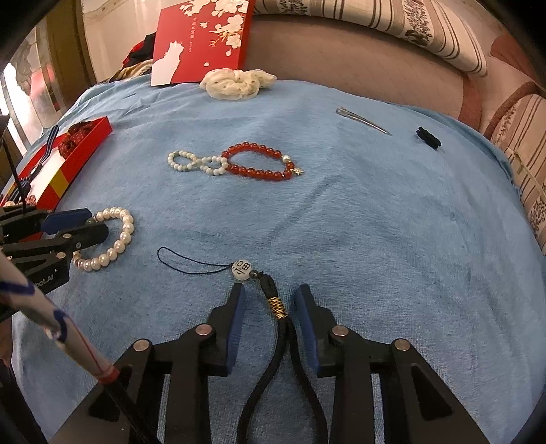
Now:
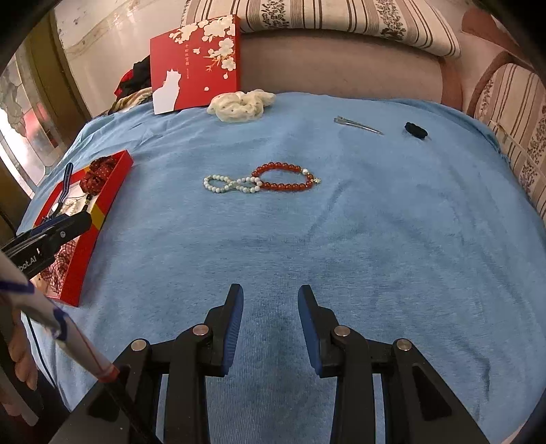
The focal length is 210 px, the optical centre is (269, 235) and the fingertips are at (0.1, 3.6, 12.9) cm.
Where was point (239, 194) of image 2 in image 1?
[201, 176]
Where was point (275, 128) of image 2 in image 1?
[265, 109]
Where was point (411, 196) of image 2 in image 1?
[414, 208]
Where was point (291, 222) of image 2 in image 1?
[252, 217]
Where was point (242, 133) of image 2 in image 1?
[228, 110]
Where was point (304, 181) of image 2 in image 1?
[282, 169]
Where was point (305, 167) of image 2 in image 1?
[287, 153]
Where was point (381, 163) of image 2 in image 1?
[383, 164]
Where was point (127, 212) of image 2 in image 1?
[88, 183]
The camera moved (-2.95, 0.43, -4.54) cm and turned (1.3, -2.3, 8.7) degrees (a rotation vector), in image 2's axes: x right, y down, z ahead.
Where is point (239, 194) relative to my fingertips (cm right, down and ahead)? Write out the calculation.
Match in image 1: (201, 176)
Lens distortion: too large to triangulate
Depth by eye ≈ 22.6 cm
Right of the camera = (x − centre x) × depth ÷ focal length = (239 − 269) × 22.6 ÷ 210 = -3.2 cm
Down from the camera = (y − centre y) × depth ÷ focal length = (194 − 235) × 22.6 ÷ 210 = -4.4 cm
From the fingertips = (right, down, depth) − fingertips = (-3.2, -4.4, 22.6) − (0.1, 3.6, 12.9) = (-3.3, -8.0, 9.7) cm
Would closing now pinch that exact spot? no
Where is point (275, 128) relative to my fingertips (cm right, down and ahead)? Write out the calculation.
Match in image 1: (265, 109)
Lens distortion: too large to triangulate
Depth by eye ≈ 29.6 cm
Right of the camera ≈ 1.0 cm
Down from the camera ≈ -16.5 cm
From the fingertips = (right, down, depth) − fingertips = (1.0, -16.5, 29.6) − (0.1, 3.6, 12.9) = (0.9, -20.1, 16.7) cm
Would closing now pinch that exact spot? no
